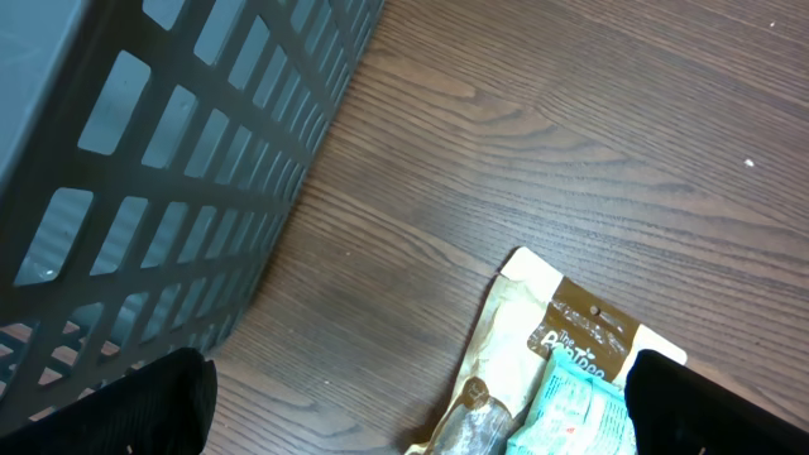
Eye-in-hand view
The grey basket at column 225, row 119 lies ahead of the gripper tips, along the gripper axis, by 10.0 cm.
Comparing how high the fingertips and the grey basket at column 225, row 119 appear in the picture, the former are lower.
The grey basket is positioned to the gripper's left.
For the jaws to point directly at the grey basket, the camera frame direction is up.
